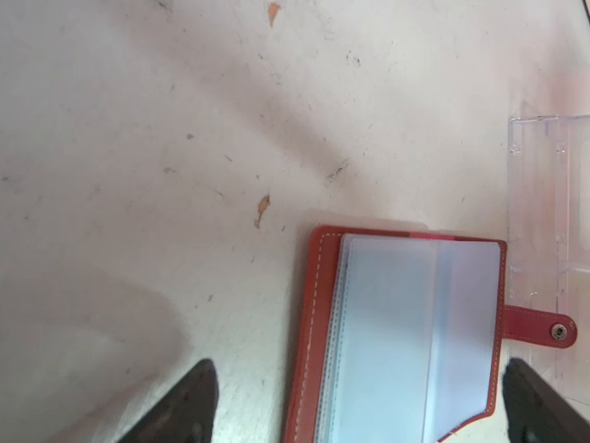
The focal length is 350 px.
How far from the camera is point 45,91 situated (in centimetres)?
9.3

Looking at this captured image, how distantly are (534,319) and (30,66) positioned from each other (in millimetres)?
281

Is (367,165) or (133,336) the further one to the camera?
(367,165)

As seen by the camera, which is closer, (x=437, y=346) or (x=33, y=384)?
(x=33, y=384)

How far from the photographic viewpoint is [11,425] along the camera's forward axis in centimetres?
9.9

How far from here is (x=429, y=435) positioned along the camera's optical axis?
0.184 metres

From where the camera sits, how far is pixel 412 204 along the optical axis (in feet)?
0.551

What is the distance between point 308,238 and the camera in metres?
0.137

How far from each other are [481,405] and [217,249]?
0.201 m

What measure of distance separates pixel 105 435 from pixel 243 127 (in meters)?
0.088

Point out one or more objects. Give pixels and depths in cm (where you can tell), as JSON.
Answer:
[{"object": "clear plastic box", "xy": [580, 255]}, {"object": "holder", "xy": [398, 351], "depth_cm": 16.2}]

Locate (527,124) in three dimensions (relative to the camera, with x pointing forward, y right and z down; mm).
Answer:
(225, 171, -66)

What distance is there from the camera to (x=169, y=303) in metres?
0.113

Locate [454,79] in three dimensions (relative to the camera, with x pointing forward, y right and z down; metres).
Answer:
(0.180, 0.091, -0.076)

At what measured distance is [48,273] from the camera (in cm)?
9.8

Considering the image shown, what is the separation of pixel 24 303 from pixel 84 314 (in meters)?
0.012

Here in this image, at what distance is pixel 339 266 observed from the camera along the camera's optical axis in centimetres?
14.0

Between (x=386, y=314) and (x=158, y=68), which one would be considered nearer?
(x=158, y=68)
